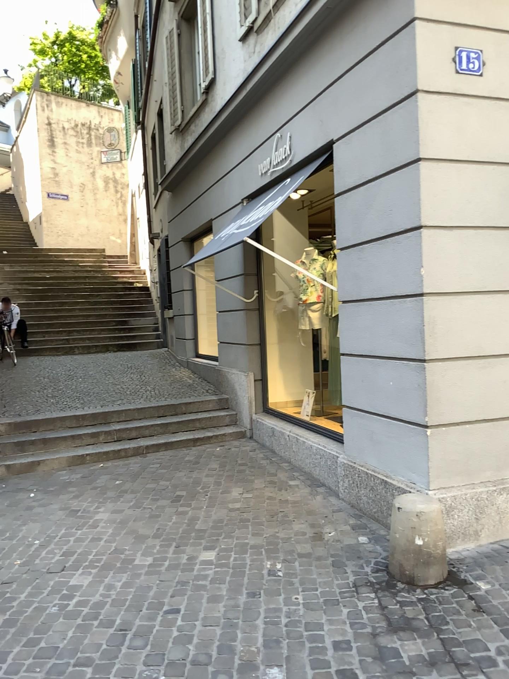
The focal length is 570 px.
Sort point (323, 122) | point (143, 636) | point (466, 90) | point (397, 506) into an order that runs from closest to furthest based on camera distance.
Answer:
1. point (143, 636)
2. point (397, 506)
3. point (466, 90)
4. point (323, 122)

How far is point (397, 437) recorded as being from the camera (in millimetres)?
3758

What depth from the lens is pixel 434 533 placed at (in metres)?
3.14

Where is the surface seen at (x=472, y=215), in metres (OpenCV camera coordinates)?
(1.35, -0.77, 3.54)

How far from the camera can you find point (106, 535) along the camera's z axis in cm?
389

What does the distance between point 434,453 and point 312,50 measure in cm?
325

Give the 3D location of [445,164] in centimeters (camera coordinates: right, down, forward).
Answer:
(117, -106, 347)

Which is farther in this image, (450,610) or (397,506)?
(397,506)

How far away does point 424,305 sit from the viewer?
3.43 meters

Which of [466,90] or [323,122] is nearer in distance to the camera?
[466,90]

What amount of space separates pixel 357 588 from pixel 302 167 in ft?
11.2

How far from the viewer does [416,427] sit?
3.55 m

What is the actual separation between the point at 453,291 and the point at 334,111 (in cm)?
173

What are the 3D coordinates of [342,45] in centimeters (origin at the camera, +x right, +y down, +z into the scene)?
(63, -213, 412)

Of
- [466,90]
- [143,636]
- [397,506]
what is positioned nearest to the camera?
[143,636]

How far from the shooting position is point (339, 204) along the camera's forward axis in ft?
13.9

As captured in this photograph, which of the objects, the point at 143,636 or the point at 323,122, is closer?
the point at 143,636

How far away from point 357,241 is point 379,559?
83.8 inches

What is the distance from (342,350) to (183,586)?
2040 millimetres

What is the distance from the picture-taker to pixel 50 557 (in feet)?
11.8

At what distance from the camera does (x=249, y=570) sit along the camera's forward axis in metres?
3.32

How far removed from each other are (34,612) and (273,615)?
1.26m

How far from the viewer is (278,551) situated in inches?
140
